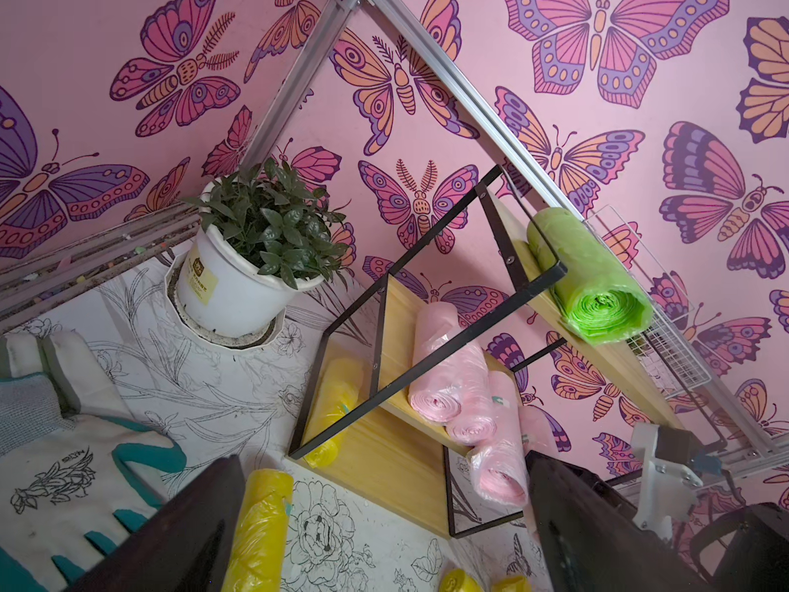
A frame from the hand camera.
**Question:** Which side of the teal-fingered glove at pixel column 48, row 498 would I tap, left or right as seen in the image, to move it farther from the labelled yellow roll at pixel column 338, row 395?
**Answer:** Right

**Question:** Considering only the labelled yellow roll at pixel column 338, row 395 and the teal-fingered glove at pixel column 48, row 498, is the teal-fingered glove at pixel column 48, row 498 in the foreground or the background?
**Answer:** The foreground

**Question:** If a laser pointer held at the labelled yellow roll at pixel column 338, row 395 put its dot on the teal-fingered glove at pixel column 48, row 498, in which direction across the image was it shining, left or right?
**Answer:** Left

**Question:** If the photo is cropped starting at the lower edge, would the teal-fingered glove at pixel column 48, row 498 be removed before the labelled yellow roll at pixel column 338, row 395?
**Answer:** Yes

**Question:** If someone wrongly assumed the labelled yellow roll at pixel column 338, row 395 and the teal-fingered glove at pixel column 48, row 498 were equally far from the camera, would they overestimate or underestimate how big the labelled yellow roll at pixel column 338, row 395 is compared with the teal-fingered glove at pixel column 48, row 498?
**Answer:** Underestimate

